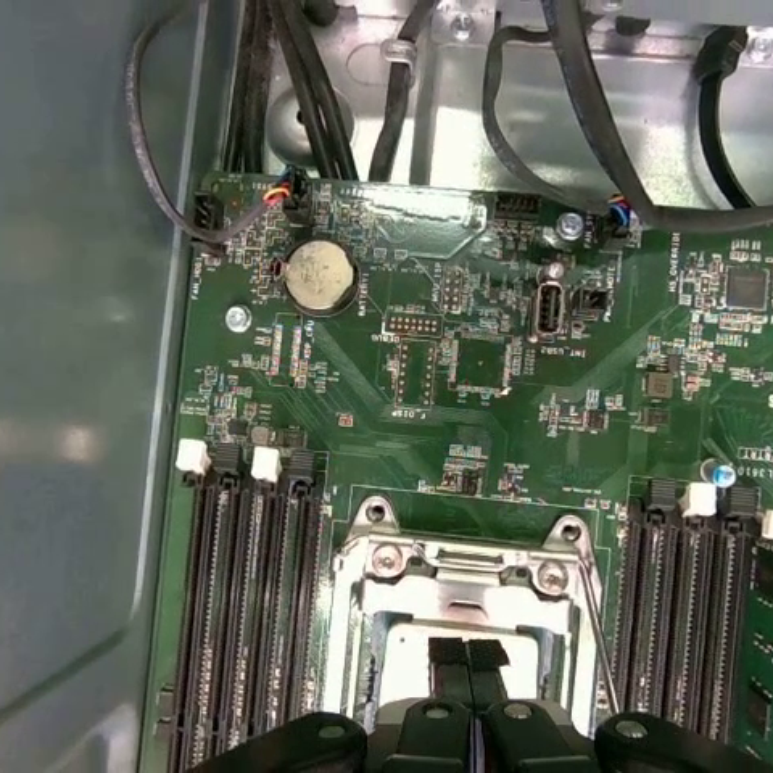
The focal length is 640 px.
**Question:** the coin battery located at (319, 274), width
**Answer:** 21 millimeters.

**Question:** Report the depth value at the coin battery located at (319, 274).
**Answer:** 181 millimeters.

